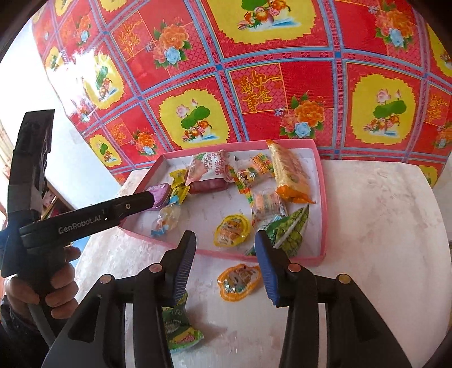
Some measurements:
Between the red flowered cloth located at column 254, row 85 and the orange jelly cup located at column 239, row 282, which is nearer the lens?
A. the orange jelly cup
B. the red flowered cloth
A.

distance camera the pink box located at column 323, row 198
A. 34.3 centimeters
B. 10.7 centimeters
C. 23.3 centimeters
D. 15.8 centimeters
D.

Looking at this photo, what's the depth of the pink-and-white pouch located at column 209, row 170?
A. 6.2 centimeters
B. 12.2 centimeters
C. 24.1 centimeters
C.

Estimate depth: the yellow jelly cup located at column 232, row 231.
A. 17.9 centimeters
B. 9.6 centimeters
A.

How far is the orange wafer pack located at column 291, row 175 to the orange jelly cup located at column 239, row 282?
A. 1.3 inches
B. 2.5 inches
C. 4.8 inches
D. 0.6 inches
C.

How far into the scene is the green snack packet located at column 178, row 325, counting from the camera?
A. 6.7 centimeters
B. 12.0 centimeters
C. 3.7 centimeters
B.

